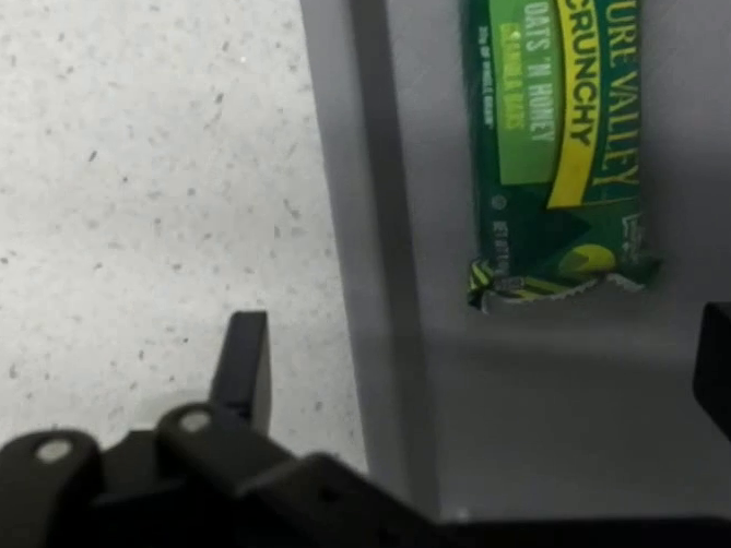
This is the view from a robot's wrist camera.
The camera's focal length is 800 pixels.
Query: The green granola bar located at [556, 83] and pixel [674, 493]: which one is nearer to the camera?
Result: The green granola bar located at [556, 83]
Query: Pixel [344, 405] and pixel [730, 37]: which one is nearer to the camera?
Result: Pixel [730, 37]
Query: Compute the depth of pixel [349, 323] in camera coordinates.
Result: 22.0 centimeters
